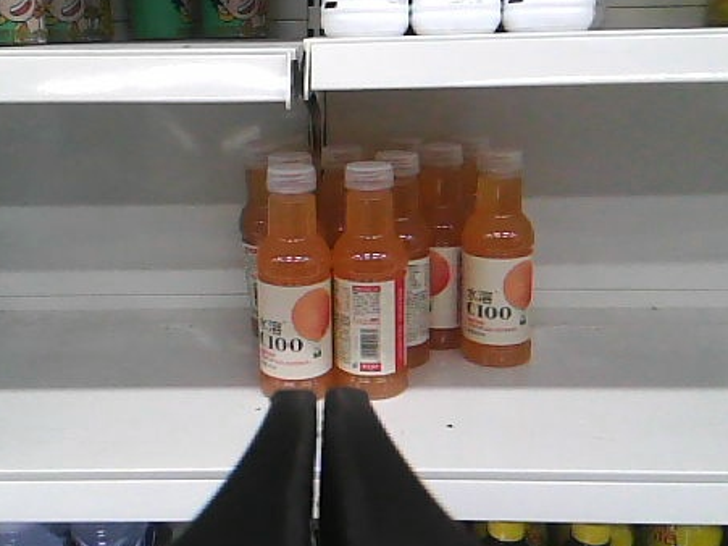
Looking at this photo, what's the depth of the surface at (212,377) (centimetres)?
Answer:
72.1 centimetres or so.
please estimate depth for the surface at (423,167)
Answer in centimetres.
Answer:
Estimated at 75.8 centimetres.
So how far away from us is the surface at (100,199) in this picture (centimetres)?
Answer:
85.6 centimetres, roughly.
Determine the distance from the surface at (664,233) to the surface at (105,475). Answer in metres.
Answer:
Approximately 0.618 metres.
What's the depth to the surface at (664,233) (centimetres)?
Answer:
87.4 centimetres or so.
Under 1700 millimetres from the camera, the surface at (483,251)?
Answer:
Yes.
